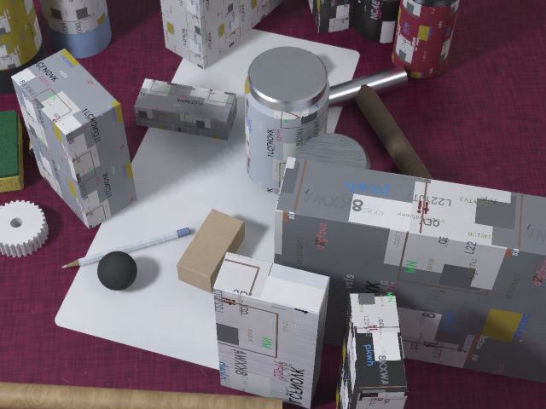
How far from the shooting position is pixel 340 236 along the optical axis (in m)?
0.784

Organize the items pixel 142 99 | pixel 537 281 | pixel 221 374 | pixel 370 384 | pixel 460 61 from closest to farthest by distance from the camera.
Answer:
1. pixel 370 384
2. pixel 537 281
3. pixel 221 374
4. pixel 142 99
5. pixel 460 61

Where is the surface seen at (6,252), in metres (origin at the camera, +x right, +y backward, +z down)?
(-0.275, -0.987, 0.050)

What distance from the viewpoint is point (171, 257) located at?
0.993m

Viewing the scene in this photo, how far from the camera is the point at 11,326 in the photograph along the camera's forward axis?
0.943m

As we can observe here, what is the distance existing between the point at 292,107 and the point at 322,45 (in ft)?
0.905

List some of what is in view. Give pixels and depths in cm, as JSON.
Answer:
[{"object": "jar", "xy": [282, 110], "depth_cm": 93.1}, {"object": "pencil", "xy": [131, 247], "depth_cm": 99.1}]

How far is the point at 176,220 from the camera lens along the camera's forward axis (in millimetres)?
1021

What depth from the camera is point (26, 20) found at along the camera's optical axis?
1.068 m

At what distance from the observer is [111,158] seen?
95.7 cm

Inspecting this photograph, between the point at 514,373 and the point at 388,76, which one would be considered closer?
the point at 514,373

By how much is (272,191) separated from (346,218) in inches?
10.75

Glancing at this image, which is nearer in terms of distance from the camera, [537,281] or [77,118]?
[537,281]

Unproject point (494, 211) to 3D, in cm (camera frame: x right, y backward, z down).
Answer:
(17.9, -77.4, 0.6)

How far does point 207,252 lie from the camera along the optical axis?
37.84 inches

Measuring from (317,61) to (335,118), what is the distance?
0.535 ft

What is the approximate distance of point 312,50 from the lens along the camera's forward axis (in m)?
1.175

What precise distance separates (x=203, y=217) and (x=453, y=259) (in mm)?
331
